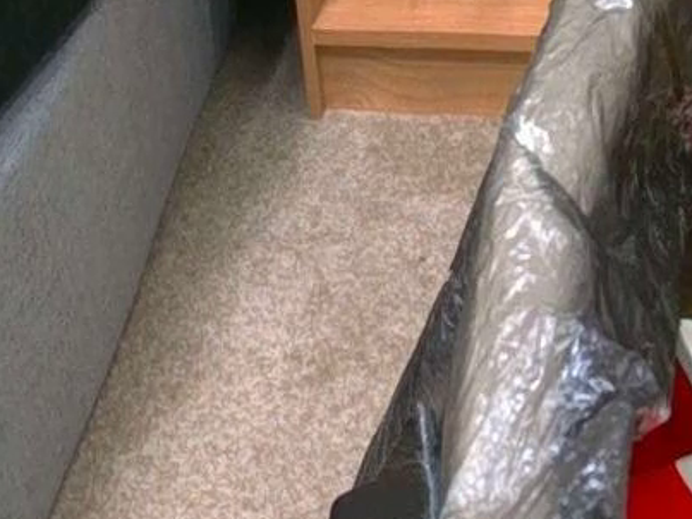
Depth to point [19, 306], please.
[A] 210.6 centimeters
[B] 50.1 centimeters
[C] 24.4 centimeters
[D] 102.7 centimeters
[B]

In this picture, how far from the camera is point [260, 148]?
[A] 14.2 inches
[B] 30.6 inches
[B]

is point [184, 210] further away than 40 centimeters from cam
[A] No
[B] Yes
[B]

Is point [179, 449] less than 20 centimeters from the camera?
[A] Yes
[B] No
[B]

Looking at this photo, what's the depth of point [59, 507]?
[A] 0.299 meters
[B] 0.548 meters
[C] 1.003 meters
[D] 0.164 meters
[B]

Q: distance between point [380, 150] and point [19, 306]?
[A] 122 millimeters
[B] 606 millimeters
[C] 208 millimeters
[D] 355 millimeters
[D]

